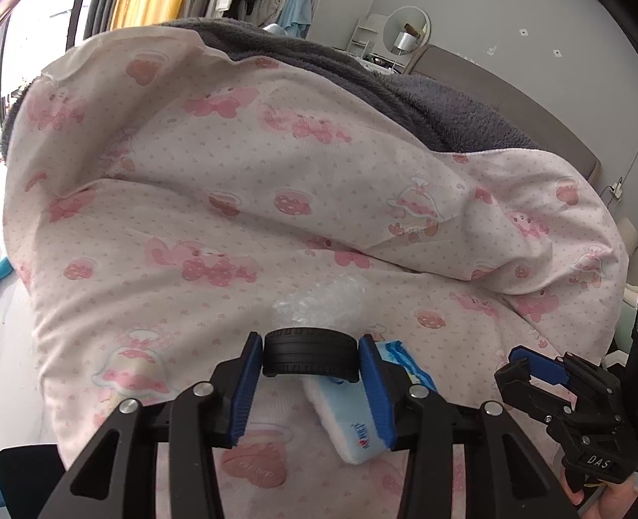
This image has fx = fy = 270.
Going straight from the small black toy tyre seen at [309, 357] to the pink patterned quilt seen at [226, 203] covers 154 millimetres.
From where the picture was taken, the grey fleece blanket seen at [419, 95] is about 300 millimetres away.
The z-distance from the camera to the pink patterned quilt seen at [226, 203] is 207 millimetres.
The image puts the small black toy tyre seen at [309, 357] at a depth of 104 millimetres.
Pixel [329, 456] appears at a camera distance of 101 millimetres.
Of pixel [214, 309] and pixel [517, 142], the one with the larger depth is pixel [517, 142].
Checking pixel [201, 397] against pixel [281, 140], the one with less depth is pixel [201, 397].
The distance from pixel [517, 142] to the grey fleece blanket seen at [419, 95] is 149 millimetres.
